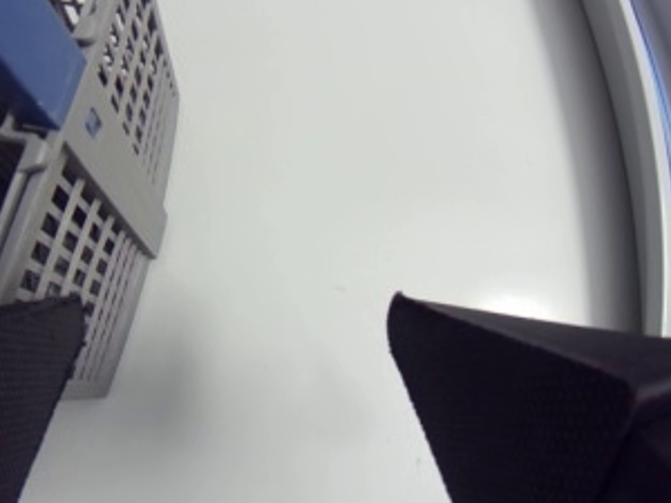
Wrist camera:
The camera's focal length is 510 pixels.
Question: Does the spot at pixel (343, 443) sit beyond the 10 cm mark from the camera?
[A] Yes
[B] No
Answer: [A]

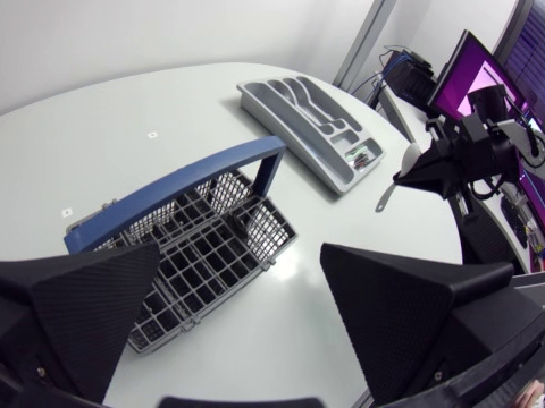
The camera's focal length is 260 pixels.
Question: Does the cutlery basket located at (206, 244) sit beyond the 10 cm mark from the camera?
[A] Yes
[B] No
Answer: [A]

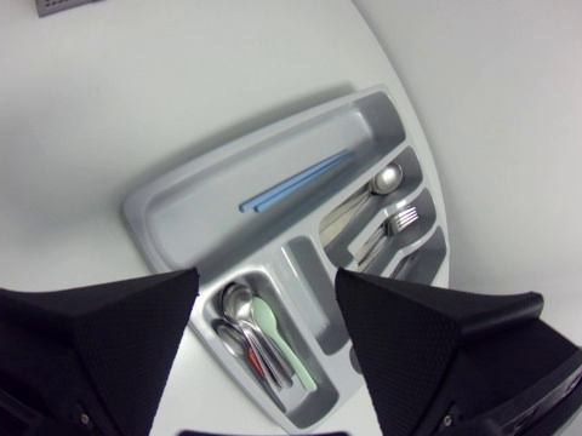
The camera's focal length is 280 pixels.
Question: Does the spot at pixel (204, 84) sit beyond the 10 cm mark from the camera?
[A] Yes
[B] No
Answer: [A]

